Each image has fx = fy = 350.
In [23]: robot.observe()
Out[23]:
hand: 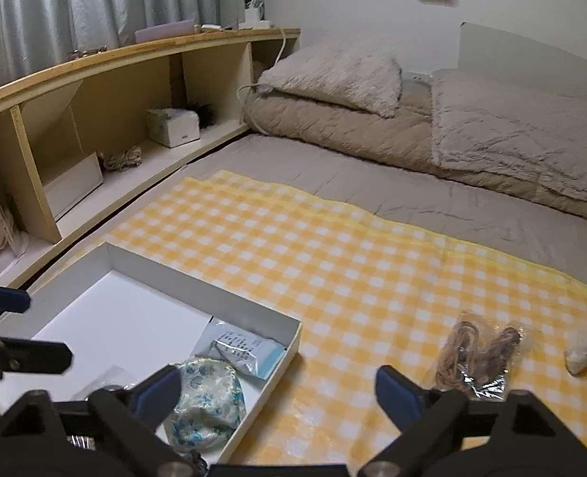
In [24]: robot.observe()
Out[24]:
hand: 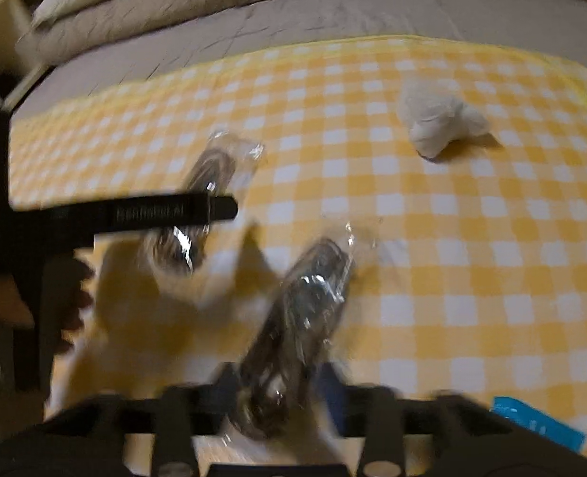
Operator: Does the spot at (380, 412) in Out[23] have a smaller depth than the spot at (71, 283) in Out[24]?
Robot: no
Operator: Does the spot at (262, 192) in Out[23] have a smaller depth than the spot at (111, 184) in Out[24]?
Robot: no
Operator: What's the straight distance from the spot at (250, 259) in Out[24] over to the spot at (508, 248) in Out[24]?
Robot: ~6.9 in
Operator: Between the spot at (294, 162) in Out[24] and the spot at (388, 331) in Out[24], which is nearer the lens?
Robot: the spot at (388, 331) in Out[24]
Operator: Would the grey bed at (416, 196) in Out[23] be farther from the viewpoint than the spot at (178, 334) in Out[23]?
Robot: yes
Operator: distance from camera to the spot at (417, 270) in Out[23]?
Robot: ~20.2 in
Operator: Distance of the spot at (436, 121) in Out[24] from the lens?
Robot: ~9.1 in
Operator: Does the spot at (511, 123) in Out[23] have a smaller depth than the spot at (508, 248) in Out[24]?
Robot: no
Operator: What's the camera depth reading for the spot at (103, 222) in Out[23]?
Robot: ~23.6 in
